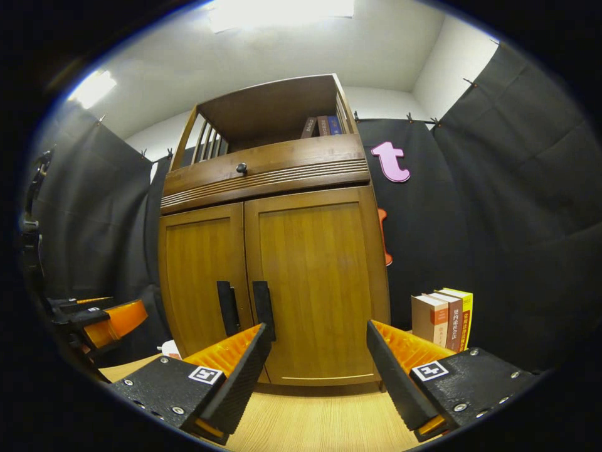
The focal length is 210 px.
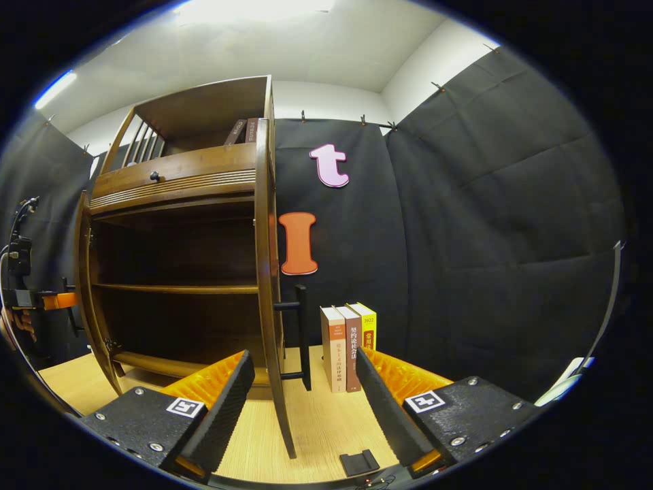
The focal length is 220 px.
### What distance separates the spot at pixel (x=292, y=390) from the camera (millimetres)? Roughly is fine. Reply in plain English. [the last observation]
Seen from the camera, the spot at pixel (x=292, y=390) lies at a depth of 547 mm.

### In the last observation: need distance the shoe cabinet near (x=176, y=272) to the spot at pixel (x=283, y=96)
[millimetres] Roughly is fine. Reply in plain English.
Taking depth into account, the shoe cabinet near (x=176, y=272) and the spot at pixel (x=283, y=96) are 2091 mm apart.

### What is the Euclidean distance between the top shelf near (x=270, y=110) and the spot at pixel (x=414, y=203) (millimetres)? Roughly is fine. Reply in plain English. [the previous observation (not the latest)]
The distance separating the top shelf near (x=270, y=110) and the spot at pixel (x=414, y=203) is roughly 940 mm.

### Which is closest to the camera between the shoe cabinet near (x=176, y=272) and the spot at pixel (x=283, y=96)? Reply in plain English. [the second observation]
In the comparison between the shoe cabinet near (x=176, y=272) and the spot at pixel (x=283, y=96), the closer to the camera is the shoe cabinet near (x=176, y=272).

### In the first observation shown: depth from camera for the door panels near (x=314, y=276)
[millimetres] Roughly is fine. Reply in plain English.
In camera coordinates, the door panels near (x=314, y=276) have a depth of 398 mm.

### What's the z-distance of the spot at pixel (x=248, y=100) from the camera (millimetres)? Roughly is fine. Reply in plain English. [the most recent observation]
The spot at pixel (x=248, y=100) has a depth from the camera of 690 mm.

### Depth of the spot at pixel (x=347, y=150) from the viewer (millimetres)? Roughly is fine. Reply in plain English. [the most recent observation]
The distance between the lens and the spot at pixel (x=347, y=150) is 1219 mm.

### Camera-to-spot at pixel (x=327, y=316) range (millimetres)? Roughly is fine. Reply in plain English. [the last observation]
The depth at the spot at pixel (x=327, y=316) is 579 mm.

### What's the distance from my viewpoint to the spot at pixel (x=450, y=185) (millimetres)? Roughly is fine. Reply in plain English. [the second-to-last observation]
The spot at pixel (x=450, y=185) lies at roughly 953 mm from the camera.

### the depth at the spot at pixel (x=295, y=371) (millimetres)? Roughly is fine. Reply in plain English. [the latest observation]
Relative to the camera, the spot at pixel (x=295, y=371) sits at a depth of 690 mm.

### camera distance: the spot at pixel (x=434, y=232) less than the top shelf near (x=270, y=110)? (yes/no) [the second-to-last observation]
no

